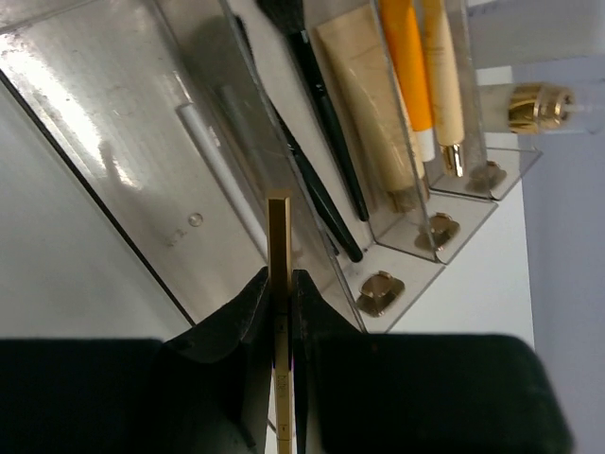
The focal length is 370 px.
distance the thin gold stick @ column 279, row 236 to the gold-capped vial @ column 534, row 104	0.241 meters
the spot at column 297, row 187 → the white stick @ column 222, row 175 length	0.054 meters
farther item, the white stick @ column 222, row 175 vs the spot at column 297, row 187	The white stick @ column 222, row 175
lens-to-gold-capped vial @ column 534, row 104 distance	0.254 meters
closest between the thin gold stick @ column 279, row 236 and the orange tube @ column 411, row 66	The thin gold stick
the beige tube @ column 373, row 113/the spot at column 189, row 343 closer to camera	The spot at column 189, row 343
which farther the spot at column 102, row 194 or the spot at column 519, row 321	The spot at column 519, row 321
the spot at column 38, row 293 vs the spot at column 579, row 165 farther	The spot at column 579, row 165
